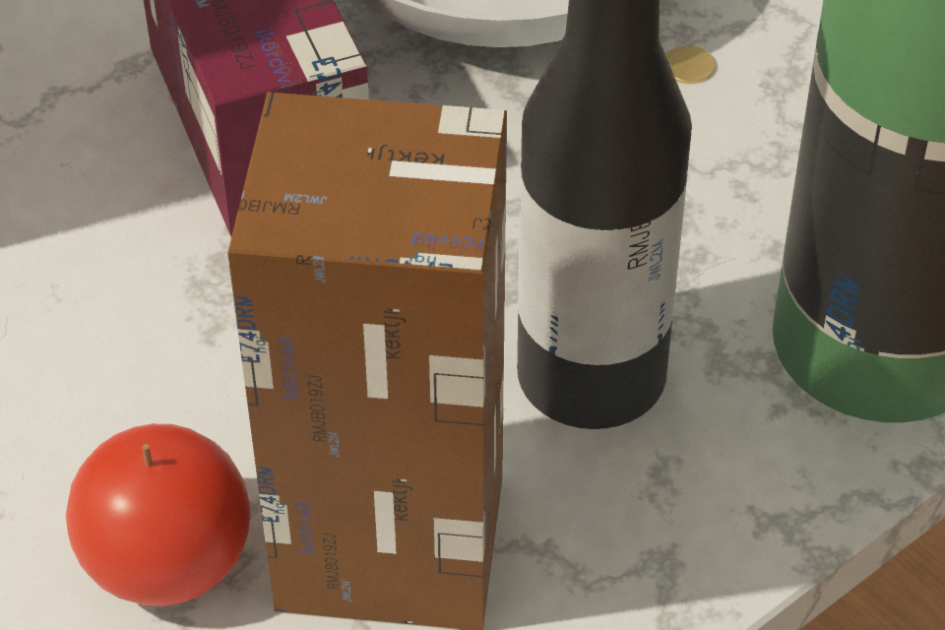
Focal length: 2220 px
### What is the depth value of the box near (x=375, y=353) (centimetres)? A rough figure will do.
69

### how far apart the spot at (x=603, y=101) and the box near (x=375, y=353)
Report lengths in centimetres. A rough figure will do.
13

### What depth does the camera see the spot at (x=420, y=250) at (centimetres)? A rough figure will do.
66

### What distance is the coin near (x=690, y=64) from the camera at (centimetres)? A rough figure will do.
100

### Let me know the depth of the spot at (x=381, y=398). Report lengths in centimetres. A rough figure will do.
71

### What's the camera's distance to the spot at (x=821, y=125) (centimetres)? A rough figure will do.
79

### please estimate depth for the spot at (x=805, y=398)
Report lengths in centimetres. A rough figure will do.
88

